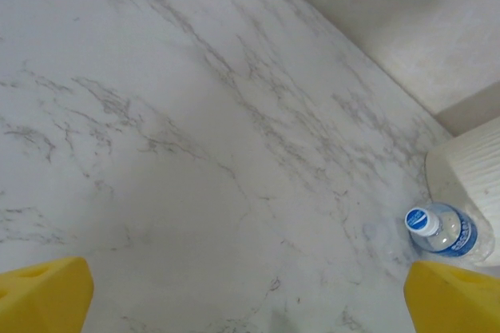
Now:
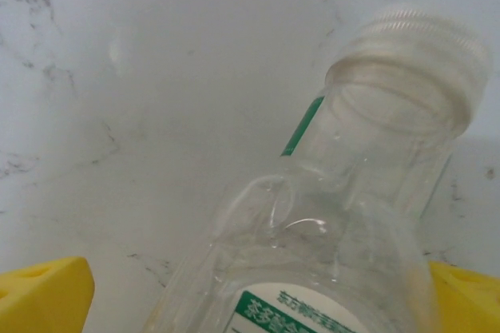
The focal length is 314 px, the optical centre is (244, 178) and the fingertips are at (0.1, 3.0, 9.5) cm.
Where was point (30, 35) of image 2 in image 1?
[93, 158]
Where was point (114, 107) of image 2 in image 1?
[134, 219]
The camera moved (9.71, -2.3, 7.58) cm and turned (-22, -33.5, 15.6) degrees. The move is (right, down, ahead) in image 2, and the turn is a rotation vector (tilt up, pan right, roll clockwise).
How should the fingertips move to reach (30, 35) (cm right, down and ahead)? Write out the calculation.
In image 1: (93, 158)
Lens distortion: small
Without the rotation = (93, 158) rotated by (22, 33.5, -15.6) degrees = (266, 52)
Shift in x = 266 − 30 = 236 px
Pixels from centre = 266 − 244 = 22 px
Depth = (focal length × move right − pixels from centre × move ahead) ÷ shift = (314 × 9.71 − 22 × 7.58) ÷ 236 = (3048.94 − 166.76) ÷ 236 = 2882.18 ÷ 236 = 12.2 cm
Right of the camera = (x − centre x) × depth ÷ focal length = (30 − 244) × 12.2 ÷ 314 = -8.3 cm
Down from the camera = (y − centre y) × depth ÷ focal length = (35 − 178) × 12.2 ÷ 314 = -5.6 cm
From the fingertips = (right, down, depth) − fingertips = (-8.3, -5.6, 12.2) − (0.1, 3.0, 9.5) = (-8.4, -8.6, 2.7) cm
If I closed now, would that point be between the fingertips? no
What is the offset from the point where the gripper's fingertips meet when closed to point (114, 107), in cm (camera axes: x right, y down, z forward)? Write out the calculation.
In image 1: (134, 219)
Lens distortion: small
Without the rotation = (134, 219) rotated by (22, 33.5, -15.6) degrees = (321, 97)
Shift in x = 321 − 114 = 207 px
Pixels from centre = 321 − 244 = 77 px
Depth = (focal length × move right − pixels from centre × move ahead) ÷ shift = (314 × 9.71 − 77 × 7.58) ÷ 207 = (3048.94 − 583.66) ÷ 207 = 2465.28 ÷ 207 = 11.9 cm
Right of the camera = (x − centre x) × depth ÷ focal length = (114 − 244) × 11.9 ÷ 314 = -4.9 cm
Down from the camera = (y − centre y) × depth ÷ focal length = (107 − 178) × 11.9 ÷ 314 = -2.7 cm
From the fingertips = (right, down, depth) − fingertips = (-4.9, -2.7, 11.9) − (0.1, 3.0, 9.5) = (-5.0, -5.7, 2.4) cm
If I closed now, would that point be between the fingertips? no
